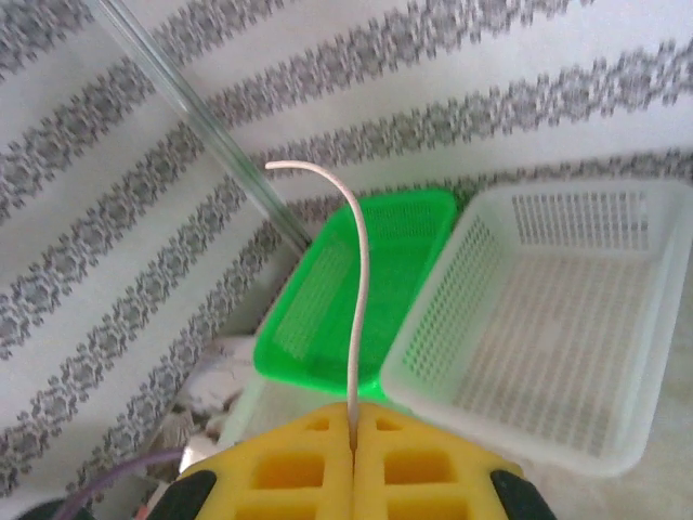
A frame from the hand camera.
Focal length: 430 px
Q: Find the depth of the surface at (121, 371). Tell me briefly.
A: Somewhere near 0.738 m.
Q: Work out how far the surface at (350, 169) is from the camera's viewpoint. Tell me briefly.
A: Depth: 0.785 m.
Q: Could you estimate how far the surface at (235, 403) is from the camera? Tell me briefly.
A: Approximately 0.698 m.
Q: Can you see whether the surface at (200, 187) or the surface at (579, 163) is farther from the camera? Answer in a sentence.
A: The surface at (200, 187) is more distant.
Q: How far away does the surface at (363, 148) sit from the point where this was shot? Tell me briefly.
A: Roughly 0.728 m from the viewpoint.
